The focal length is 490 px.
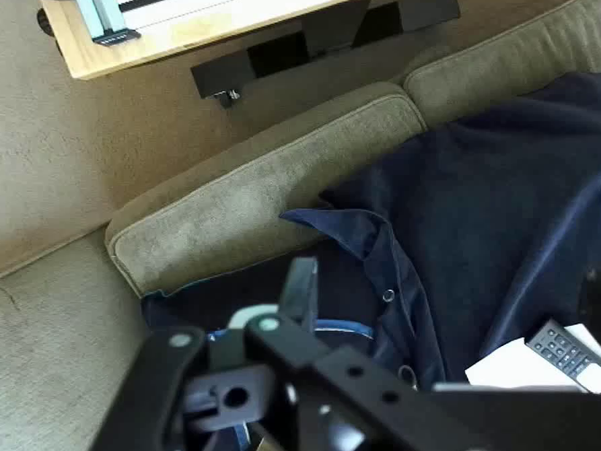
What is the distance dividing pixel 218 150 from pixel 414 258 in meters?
0.60

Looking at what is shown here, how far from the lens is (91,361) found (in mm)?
760

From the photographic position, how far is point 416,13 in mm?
909

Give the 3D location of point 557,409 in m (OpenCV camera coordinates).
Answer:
(0.047, 0.034, 0.086)

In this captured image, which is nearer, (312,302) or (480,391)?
(480,391)

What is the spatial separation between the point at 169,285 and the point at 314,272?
0.74 m

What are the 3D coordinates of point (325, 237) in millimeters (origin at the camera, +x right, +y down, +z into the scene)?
(43, 21, 834)

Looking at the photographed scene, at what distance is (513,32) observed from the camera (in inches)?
30.47

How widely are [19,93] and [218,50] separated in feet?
1.43

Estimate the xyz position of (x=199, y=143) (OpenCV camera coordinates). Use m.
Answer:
(-0.225, -0.186, 1.146)

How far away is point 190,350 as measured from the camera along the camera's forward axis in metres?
0.11

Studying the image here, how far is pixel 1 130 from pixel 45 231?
236mm

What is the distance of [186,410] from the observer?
0.10 m

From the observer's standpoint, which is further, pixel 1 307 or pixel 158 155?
pixel 158 155

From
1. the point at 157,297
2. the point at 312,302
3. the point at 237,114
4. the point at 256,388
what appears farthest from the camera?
the point at 237,114

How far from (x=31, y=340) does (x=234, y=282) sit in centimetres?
28.8

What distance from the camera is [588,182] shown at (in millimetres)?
605

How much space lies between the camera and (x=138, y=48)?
618mm

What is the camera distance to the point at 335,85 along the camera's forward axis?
1.10m

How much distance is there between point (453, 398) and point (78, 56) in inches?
25.36

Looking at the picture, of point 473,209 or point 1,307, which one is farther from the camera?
point 1,307

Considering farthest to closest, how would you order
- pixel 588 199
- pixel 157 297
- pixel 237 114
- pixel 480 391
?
pixel 237 114, pixel 157 297, pixel 588 199, pixel 480 391

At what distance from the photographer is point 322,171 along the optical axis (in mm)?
821
